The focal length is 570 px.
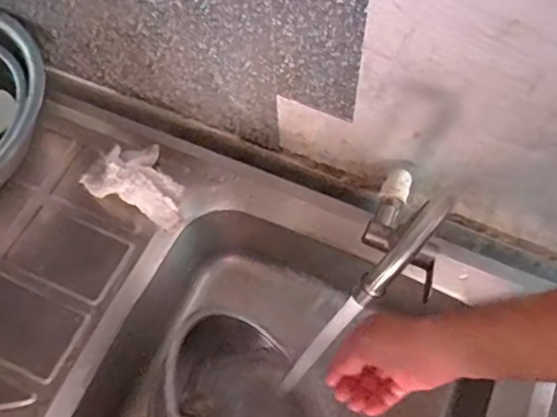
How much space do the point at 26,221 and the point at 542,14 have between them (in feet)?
2.055

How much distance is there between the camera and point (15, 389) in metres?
0.629

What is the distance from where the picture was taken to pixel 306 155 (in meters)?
0.723

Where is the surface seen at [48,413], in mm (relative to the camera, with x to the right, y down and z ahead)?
(-254, 227, 626)

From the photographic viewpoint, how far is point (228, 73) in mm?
649

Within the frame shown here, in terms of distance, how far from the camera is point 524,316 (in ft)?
1.462

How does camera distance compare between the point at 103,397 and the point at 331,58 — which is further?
the point at 103,397

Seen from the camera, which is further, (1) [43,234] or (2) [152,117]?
(2) [152,117]

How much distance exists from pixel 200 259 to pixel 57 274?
0.668 feet

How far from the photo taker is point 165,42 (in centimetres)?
65.5

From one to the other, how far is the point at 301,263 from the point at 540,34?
0.474 m

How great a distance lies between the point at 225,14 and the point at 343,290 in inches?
17.40

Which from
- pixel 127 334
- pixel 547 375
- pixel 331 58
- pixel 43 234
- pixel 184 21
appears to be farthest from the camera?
pixel 127 334

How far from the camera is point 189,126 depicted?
0.802m

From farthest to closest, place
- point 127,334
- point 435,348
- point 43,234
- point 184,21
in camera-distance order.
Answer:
point 127,334, point 43,234, point 184,21, point 435,348

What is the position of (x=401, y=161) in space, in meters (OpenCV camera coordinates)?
(0.139, -0.053, 0.638)

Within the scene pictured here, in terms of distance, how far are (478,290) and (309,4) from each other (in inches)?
15.45

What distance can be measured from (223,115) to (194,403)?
0.355 m

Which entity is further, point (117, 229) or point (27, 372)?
point (117, 229)

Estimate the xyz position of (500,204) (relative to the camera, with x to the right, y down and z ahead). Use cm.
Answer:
(24.8, -0.4, 63.3)

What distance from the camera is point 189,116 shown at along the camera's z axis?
2.539ft

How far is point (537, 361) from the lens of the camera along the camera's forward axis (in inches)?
17.52

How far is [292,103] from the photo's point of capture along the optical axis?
63.8 cm
